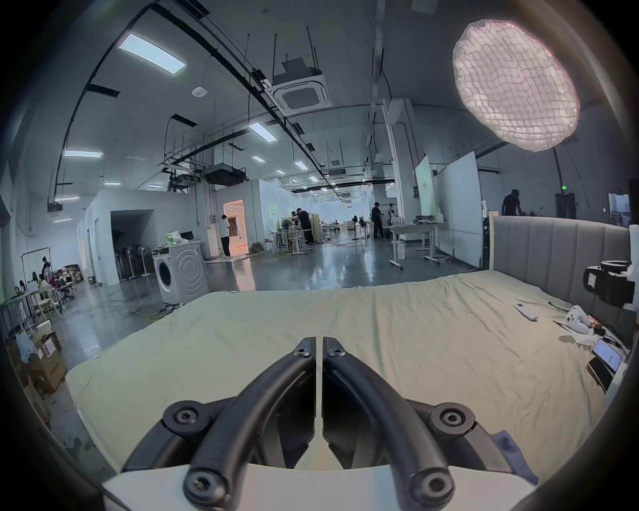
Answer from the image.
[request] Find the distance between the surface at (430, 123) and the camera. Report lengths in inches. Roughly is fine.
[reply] 205 inches
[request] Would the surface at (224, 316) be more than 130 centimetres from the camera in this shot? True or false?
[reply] False
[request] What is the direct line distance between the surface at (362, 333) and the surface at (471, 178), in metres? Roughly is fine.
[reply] 2.98 metres
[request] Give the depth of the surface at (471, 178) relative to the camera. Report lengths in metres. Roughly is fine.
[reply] 2.10 metres
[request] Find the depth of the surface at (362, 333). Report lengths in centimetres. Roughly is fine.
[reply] 59 centimetres
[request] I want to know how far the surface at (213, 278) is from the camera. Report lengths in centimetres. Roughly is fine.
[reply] 399 centimetres
